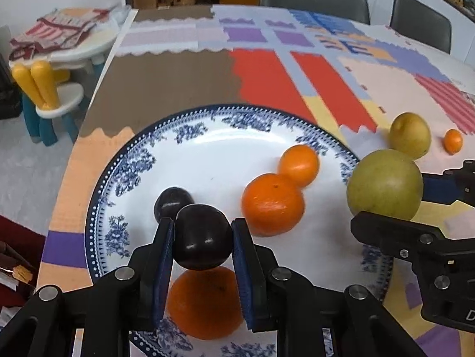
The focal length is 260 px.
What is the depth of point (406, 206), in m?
0.109
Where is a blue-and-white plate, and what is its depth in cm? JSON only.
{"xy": [208, 150], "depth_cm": 20.7}
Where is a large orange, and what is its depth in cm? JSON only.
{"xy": [271, 203], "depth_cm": 14.1}
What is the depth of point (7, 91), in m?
1.354
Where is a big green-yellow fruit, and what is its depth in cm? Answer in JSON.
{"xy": [385, 184], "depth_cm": 11.2}
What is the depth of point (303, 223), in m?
0.165
